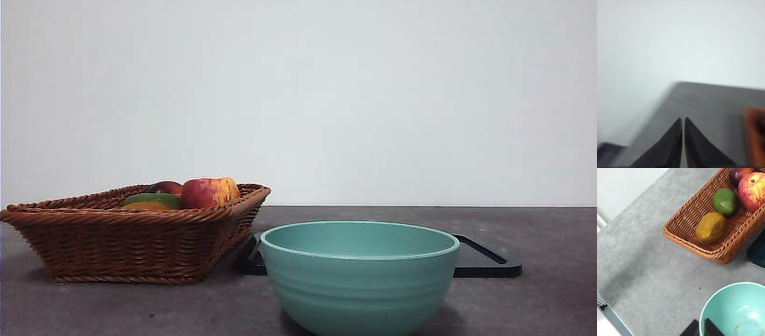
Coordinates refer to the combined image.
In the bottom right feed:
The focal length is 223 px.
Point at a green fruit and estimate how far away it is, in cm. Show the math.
Position in the image: (725, 202)
Edge pixels: (715, 192), (735, 212)
Size in pixels = √((735 − 715)² + (212 − 192)²) = 28 px
True size ≈ 6.5 cm
Depth = focal length × true size / size in pixels = 223 × 6.5 / 28 = 51.8 cm
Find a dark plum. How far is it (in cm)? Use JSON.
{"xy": [741, 171], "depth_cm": 50.5}
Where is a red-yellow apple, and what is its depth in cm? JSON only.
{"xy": [755, 190], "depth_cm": 43.7}
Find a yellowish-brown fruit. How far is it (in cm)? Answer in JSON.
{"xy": [711, 227], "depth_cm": 45.3}
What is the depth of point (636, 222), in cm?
68.8
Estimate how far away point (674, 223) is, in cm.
50.8
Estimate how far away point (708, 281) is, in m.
0.441
